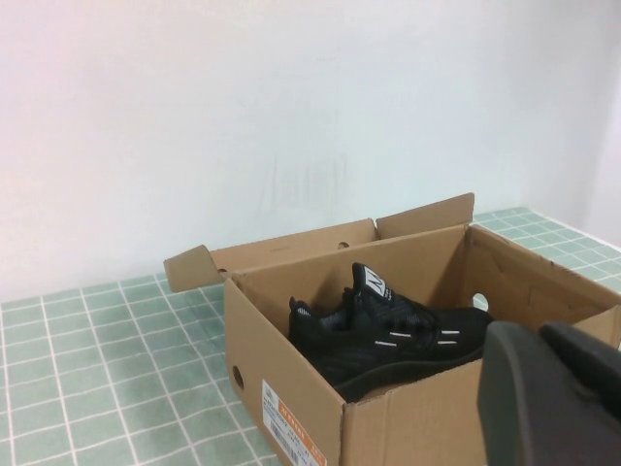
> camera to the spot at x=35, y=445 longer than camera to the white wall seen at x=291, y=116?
nope
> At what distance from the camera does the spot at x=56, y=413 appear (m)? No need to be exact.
~0.56 m
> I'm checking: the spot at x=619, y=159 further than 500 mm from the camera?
yep
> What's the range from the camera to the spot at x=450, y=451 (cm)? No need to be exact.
~47 cm
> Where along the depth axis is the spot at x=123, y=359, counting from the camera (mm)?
~638 mm
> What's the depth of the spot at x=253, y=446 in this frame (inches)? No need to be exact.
~21 in
